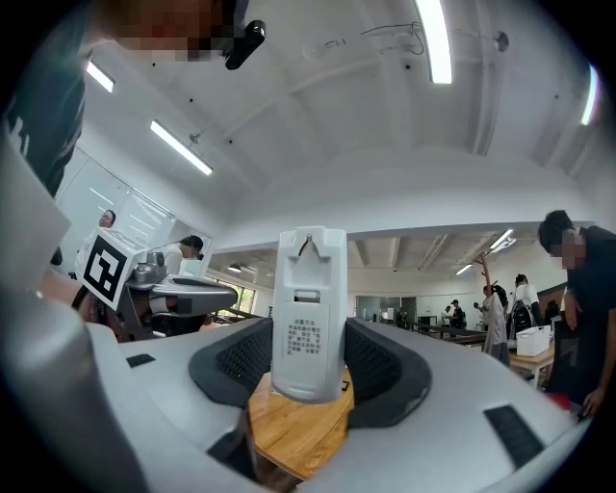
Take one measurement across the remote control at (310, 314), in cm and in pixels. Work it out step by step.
Real size ~ 4.9 cm
Endpoints: (273, 313), (346, 315)
Size in pixels = sqrt((346 - 273)**2 + (315 - 313)**2) = 73 px
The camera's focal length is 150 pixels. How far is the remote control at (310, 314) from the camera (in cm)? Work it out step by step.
Depth = focal length * real size / size in pixels = 150 * 4.9 / 73 = 10.1 cm
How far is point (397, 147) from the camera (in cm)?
196.0
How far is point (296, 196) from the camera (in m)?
2.554
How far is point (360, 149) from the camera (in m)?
2.251
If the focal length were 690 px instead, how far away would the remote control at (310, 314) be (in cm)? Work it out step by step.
Depth = focal length * real size / size in pixels = 690 * 4.9 / 73 = 46.3 cm
